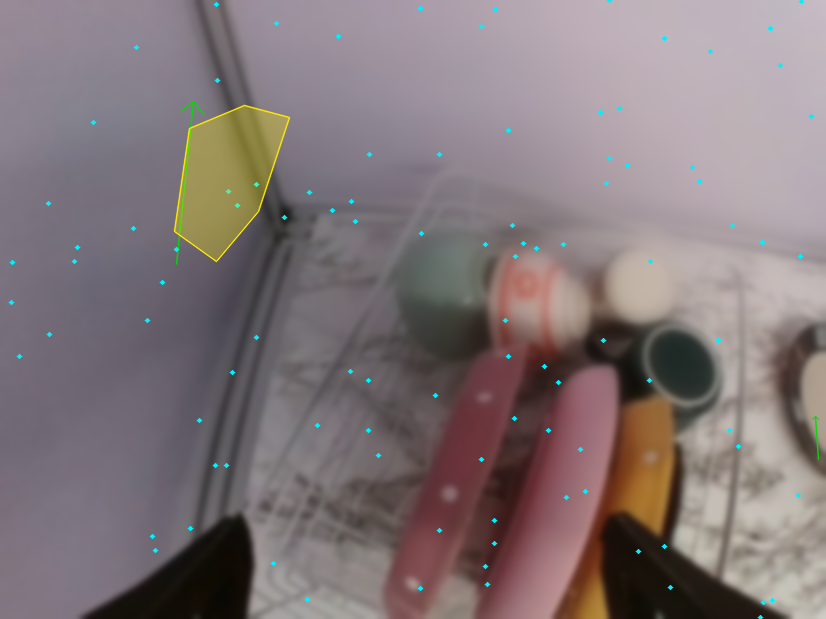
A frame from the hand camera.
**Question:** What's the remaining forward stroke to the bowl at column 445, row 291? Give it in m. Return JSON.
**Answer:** {"result_m": 0.262}

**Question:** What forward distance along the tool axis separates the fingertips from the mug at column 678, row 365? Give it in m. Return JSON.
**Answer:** {"result_m": 0.186}

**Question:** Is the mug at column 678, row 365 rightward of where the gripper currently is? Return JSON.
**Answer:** {"result": true}

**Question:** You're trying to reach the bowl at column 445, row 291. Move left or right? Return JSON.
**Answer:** {"result": "right"}

